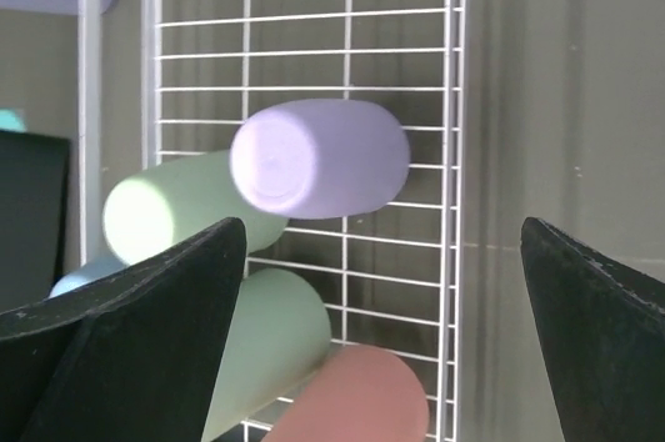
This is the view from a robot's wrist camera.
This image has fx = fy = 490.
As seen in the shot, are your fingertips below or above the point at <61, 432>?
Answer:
above
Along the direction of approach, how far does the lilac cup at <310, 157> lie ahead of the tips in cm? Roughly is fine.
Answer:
7 centimetres
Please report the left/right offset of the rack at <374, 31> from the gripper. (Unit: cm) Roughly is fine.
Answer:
1 centimetre to the left
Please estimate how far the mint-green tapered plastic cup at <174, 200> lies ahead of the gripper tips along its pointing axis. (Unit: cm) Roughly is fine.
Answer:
8 centimetres
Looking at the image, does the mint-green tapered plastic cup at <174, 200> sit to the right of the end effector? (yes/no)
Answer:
no
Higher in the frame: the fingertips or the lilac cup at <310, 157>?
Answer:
the lilac cup at <310, 157>
